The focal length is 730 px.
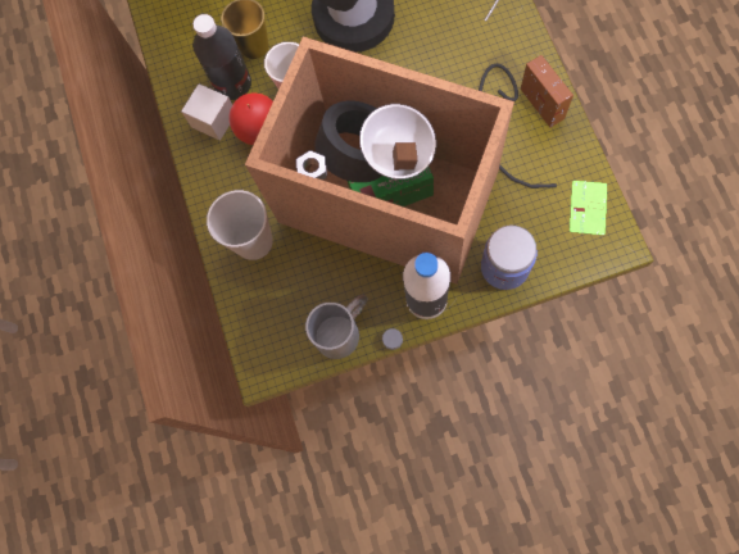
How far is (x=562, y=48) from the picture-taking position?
2.222 metres

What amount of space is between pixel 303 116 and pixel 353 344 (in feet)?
1.118

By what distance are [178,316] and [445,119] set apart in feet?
1.703

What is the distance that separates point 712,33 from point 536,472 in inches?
56.30

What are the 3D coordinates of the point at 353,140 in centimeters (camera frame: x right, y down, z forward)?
(-2.6, -22.2, 119.1)

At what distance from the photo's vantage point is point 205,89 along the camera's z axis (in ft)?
3.862

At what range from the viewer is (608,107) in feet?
7.078

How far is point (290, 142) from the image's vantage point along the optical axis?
3.456 ft

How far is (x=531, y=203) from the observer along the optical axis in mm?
1141

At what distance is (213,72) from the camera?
1150mm

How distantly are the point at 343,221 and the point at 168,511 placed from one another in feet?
4.107

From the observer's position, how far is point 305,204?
1018 mm

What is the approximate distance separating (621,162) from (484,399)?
0.807 m

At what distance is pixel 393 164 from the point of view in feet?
3.350

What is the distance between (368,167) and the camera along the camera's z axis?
1.026 m

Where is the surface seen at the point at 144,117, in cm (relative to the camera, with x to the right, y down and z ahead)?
(-43.6, -31.0, 143.5)

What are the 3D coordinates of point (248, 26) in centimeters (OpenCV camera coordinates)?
(-20.3, -42.2, 124.0)

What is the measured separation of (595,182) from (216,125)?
2.004ft
